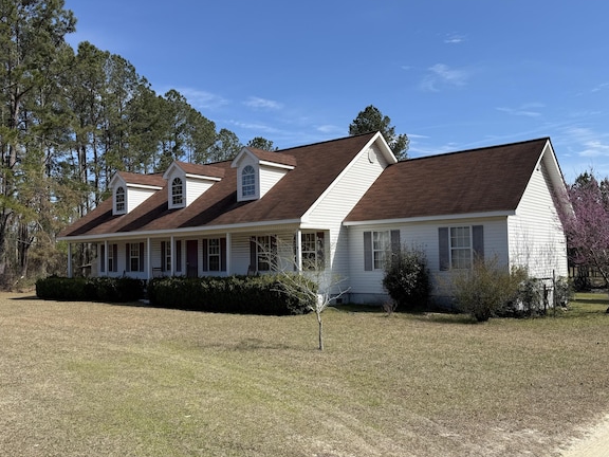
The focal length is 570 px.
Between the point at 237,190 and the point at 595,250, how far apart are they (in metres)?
13.2

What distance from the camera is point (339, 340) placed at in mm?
12506

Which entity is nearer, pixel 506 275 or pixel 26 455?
pixel 26 455

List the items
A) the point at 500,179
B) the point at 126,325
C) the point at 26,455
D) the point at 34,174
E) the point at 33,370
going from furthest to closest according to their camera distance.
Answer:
the point at 34,174 → the point at 500,179 → the point at 126,325 → the point at 33,370 → the point at 26,455

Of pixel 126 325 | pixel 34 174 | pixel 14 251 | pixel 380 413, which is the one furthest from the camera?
pixel 14 251

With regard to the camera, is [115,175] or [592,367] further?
[115,175]

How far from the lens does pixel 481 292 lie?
15.7m

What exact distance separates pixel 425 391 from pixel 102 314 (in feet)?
42.6

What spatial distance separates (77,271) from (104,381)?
112ft

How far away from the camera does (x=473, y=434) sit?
6180mm

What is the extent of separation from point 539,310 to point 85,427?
1490cm

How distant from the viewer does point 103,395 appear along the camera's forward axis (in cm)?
753

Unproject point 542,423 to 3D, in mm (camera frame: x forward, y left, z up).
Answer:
(6576, -2765, -2263)

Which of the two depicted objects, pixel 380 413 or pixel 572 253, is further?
pixel 572 253

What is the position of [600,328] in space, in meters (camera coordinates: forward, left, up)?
(14.62, -7.59, -2.57)

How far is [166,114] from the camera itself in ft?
154

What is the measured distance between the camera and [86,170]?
44352 millimetres

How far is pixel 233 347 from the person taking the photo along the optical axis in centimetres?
1155

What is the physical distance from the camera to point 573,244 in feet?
62.1

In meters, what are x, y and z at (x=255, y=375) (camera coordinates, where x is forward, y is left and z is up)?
(8.93, 0.78, -2.32)

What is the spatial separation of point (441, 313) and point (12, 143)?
26758 mm

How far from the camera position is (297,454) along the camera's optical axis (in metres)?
5.46

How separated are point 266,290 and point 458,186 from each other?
7610 mm
